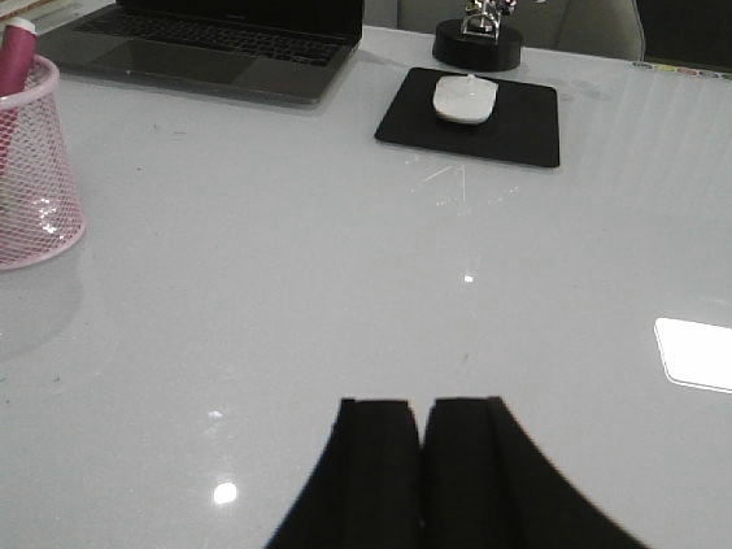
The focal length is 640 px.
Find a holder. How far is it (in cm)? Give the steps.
Pixel: (42, 218)
Edges: (42, 57), (42, 260)
Apparent span = 260 - 57 = 203 px
Physical span ~ 11.5 cm
Distance from the camera = focal length * physical span / apparent span = 640 * 11.5 / 203 = 36.3 cm
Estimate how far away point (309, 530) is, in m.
0.08
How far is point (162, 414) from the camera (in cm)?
29.6
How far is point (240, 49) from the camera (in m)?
0.68
